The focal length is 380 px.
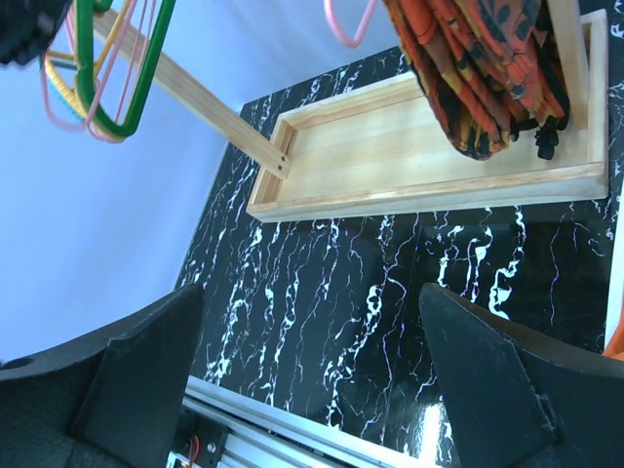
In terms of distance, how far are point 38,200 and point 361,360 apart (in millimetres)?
711

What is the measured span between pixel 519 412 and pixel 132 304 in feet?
3.15

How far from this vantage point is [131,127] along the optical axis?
420mm

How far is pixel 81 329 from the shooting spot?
0.82 metres

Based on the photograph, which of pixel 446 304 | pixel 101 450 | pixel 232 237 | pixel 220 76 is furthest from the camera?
pixel 220 76

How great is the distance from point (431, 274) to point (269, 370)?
0.30m

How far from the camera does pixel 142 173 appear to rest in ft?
3.04

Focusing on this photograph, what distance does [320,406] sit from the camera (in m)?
0.53

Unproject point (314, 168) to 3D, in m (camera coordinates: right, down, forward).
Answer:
(-0.003, -0.137, 0.747)

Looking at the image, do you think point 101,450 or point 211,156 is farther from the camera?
point 211,156

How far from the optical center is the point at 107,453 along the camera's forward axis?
8.7 cm

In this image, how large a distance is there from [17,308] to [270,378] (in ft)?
1.75

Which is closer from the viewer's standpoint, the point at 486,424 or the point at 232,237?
the point at 486,424

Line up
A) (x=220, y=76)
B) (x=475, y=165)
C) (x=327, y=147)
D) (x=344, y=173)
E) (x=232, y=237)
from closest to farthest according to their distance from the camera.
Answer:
(x=475, y=165) → (x=344, y=173) → (x=327, y=147) → (x=232, y=237) → (x=220, y=76)

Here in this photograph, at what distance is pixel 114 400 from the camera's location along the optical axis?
3.46 inches

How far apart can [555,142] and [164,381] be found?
47.4cm

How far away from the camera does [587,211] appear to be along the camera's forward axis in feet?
1.40

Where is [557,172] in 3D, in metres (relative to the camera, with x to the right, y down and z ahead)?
(0.263, -0.072, 0.413)

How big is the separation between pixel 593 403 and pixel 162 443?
0.365 ft

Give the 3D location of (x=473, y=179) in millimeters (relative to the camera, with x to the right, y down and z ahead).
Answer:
(196, -73, 474)

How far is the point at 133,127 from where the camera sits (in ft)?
1.39

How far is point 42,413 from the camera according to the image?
0.217 feet

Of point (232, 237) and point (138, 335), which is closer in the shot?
point (138, 335)
